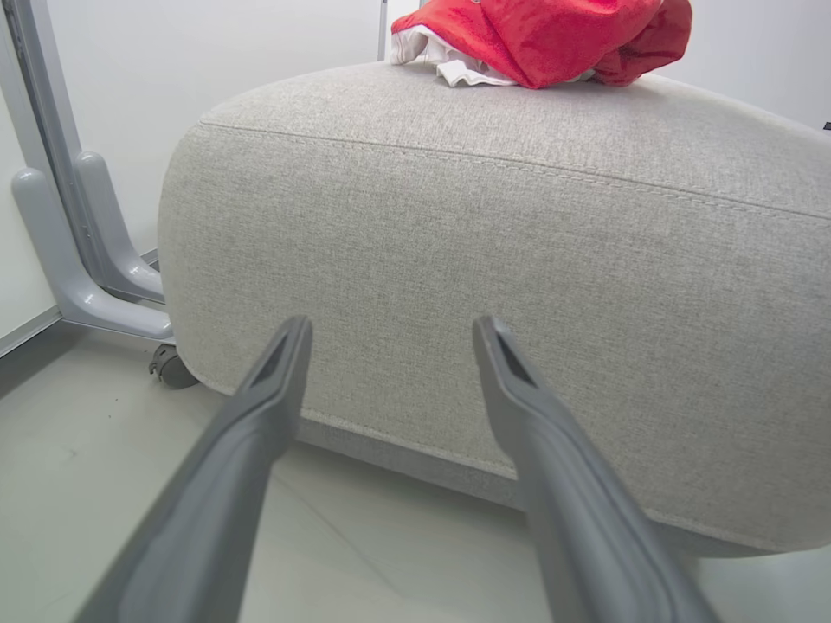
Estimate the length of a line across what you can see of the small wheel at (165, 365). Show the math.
Physical size ≈ 5.6 cm
Edge pixels: (155, 350), (182, 388)
Apparent size = √((182 − 155)² + (388 − 350)²) = 47 px
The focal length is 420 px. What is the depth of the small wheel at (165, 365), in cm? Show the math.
Distance = focal length × physical size / apparent size = 420 × 5.6 / 47 = 50.0 cm
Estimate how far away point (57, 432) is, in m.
0.44
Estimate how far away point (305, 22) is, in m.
0.90
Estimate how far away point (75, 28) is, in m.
0.45
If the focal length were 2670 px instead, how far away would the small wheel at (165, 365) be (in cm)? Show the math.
Distance = focal length × physical size / apparent size = 2670 × 5.6 / 47 = 318.1 cm
